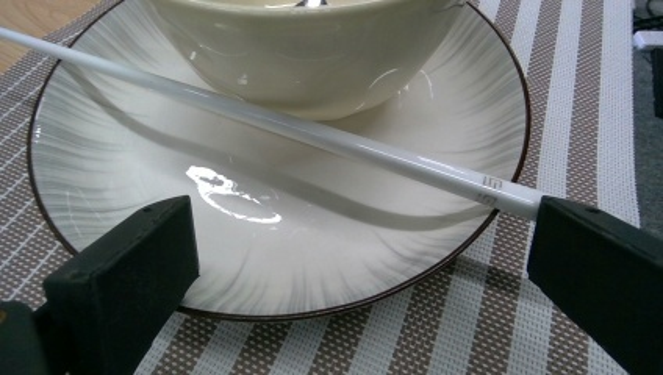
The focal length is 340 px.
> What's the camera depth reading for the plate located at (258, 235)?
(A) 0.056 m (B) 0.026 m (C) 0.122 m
C
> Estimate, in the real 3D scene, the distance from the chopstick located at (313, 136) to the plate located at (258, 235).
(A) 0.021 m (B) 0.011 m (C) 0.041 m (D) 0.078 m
C
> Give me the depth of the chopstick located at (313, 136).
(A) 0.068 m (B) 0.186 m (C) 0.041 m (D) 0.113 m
D
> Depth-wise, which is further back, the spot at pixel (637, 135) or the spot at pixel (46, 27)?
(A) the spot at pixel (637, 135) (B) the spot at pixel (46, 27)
B
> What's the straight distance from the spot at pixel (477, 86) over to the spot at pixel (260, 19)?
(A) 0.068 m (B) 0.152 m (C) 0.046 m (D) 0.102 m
D
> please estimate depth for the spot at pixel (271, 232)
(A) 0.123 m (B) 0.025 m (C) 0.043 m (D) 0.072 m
A
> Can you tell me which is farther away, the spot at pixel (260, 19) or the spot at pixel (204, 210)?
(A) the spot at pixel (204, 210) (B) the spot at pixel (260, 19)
A
